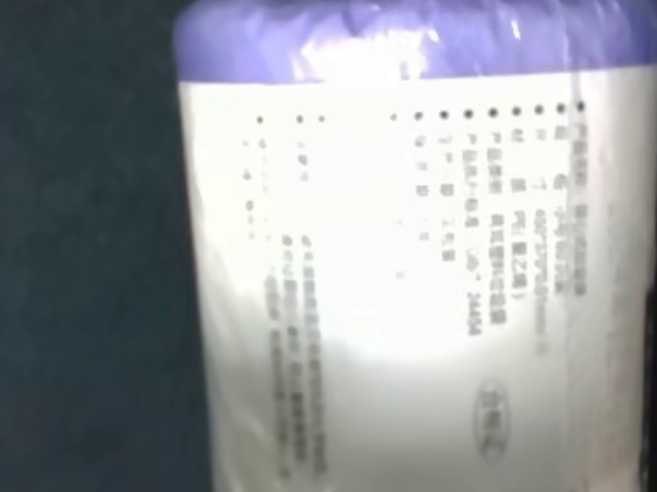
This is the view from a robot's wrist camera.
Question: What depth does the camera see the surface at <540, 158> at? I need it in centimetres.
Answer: 12.2 centimetres

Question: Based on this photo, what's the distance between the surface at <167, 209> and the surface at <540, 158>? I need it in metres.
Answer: 0.092 metres

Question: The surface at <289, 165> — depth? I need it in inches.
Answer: 5.0 inches

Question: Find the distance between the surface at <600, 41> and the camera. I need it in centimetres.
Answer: 12.1 centimetres

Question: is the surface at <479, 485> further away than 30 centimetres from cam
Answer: no

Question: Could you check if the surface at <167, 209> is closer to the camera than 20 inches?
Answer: yes

